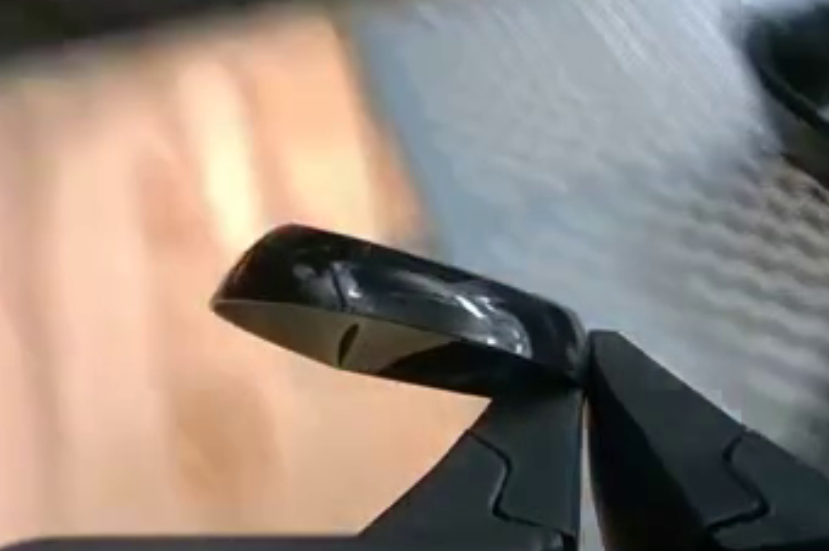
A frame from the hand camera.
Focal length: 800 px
* **longest extent of the leaf-shaped plate at x=396, y=313:** 4.5 centimetres
* **distance from camera to the leaf-shaped plate at x=396, y=313:** 9.5 centimetres
